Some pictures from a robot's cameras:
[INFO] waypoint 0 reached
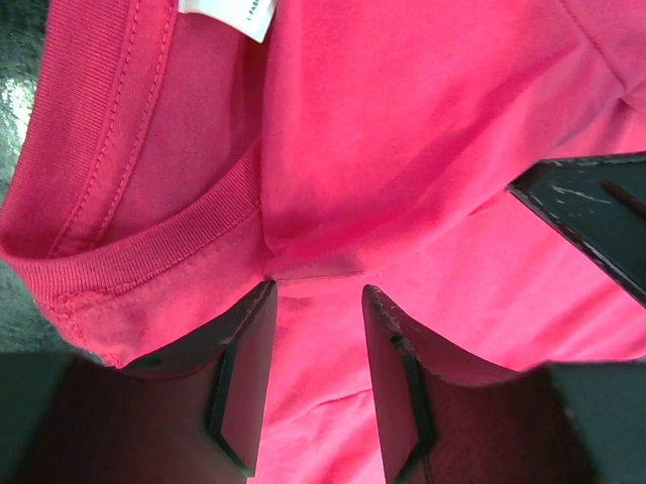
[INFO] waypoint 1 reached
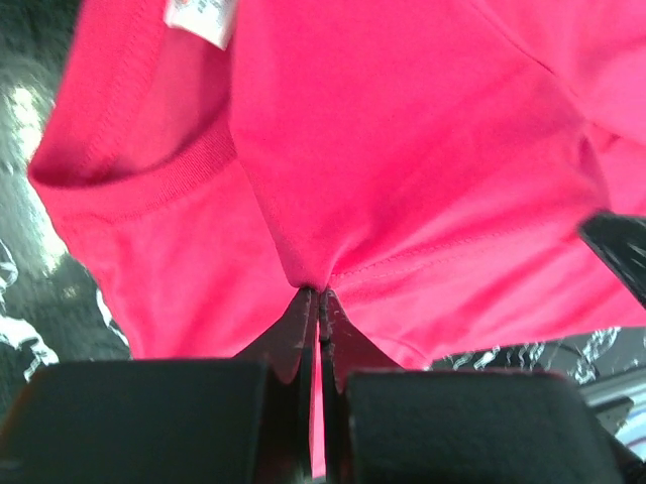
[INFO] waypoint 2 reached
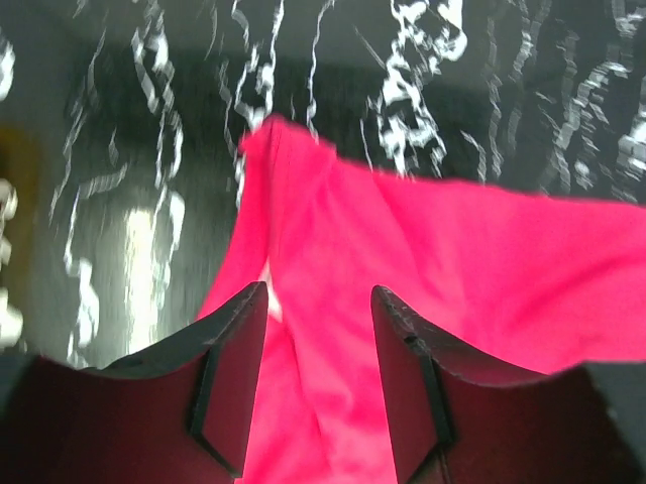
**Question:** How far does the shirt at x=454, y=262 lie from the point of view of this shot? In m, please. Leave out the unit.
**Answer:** 0.302

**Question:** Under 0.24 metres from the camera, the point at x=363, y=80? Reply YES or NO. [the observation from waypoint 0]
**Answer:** YES

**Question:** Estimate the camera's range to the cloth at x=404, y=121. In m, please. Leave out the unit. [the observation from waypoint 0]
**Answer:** 0.154

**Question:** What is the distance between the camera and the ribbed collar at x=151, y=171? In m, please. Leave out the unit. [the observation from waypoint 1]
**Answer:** 0.179

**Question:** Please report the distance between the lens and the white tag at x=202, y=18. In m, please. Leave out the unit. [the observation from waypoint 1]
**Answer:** 0.150

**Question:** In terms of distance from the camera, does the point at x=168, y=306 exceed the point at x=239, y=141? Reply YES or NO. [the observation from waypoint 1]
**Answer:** YES

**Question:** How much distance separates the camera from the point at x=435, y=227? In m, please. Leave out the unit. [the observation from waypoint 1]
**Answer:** 0.189

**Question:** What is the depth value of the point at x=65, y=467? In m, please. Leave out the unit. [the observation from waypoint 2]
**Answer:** 0.041

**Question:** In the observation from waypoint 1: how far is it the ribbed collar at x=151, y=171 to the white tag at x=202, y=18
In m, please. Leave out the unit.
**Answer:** 0.069

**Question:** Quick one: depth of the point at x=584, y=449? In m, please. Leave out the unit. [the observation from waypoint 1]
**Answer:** 0.030

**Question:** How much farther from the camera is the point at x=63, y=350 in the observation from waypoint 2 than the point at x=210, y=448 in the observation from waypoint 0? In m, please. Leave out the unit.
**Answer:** 0.188

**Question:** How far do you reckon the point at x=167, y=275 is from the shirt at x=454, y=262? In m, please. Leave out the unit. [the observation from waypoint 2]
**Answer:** 0.210

